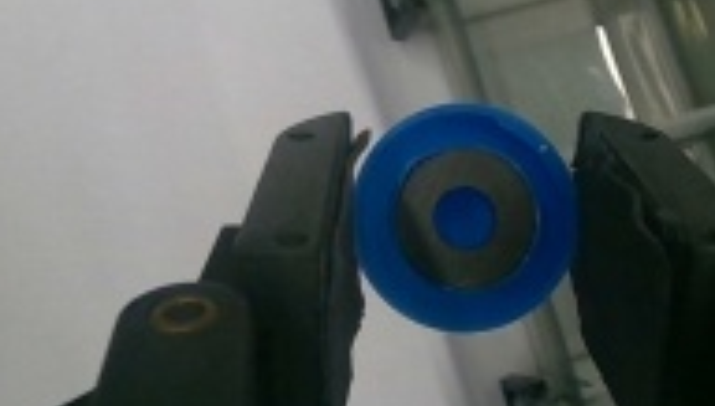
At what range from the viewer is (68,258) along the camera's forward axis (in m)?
0.213

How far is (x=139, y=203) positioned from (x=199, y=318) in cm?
15.4

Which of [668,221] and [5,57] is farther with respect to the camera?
[5,57]

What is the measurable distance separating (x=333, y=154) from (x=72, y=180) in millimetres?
145

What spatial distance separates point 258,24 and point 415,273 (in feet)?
0.483

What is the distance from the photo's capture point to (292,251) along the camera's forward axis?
0.071 metres

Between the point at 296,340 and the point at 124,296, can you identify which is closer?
the point at 296,340

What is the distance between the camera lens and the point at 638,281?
3.01 inches

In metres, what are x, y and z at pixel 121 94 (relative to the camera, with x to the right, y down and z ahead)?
(-0.063, -0.029, 0.218)

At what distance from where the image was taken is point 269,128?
21.8 cm

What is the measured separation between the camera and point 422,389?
0.694ft

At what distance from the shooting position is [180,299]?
7.0 centimetres

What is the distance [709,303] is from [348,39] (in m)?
0.164

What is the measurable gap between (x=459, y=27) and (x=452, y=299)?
10.4 centimetres

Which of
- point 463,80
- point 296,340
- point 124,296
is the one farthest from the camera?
point 124,296

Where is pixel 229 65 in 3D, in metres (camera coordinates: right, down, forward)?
(-0.035, -0.038, 0.219)

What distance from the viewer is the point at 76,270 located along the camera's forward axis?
0.699 ft

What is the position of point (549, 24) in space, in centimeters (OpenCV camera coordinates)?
(5.4, -5.0, 22.0)

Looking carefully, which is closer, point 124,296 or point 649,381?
point 649,381

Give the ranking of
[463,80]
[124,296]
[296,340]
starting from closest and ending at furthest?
1. [296,340]
2. [463,80]
3. [124,296]

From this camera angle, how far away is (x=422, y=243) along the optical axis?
0.088 metres

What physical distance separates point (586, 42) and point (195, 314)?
178 mm

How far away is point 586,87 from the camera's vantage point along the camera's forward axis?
0.219 meters
